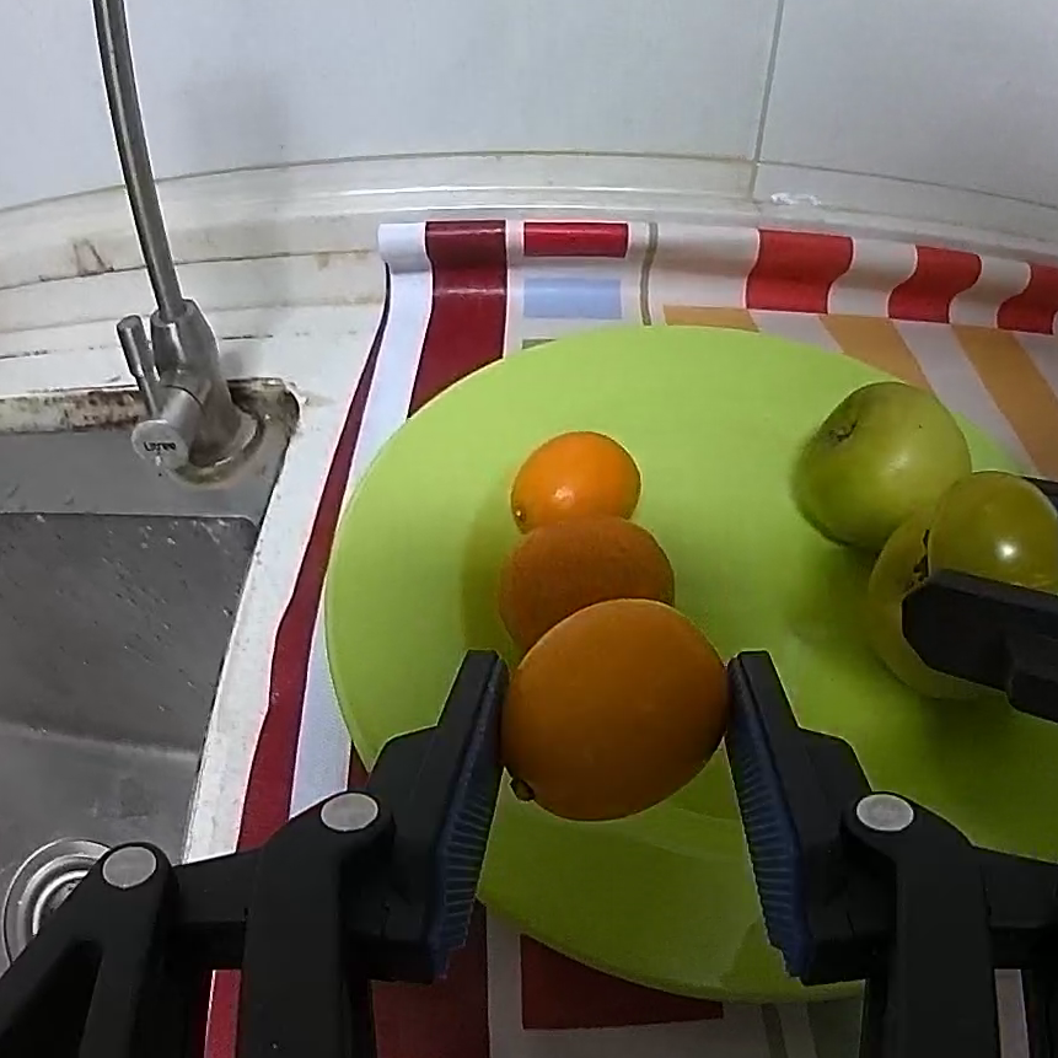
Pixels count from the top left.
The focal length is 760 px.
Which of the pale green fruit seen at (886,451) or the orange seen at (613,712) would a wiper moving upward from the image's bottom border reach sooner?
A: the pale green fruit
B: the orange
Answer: B: the orange
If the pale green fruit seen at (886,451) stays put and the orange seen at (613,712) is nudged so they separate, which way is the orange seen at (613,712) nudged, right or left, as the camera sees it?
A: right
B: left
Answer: B: left
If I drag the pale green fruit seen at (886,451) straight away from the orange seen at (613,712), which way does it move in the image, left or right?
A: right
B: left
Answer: A: right
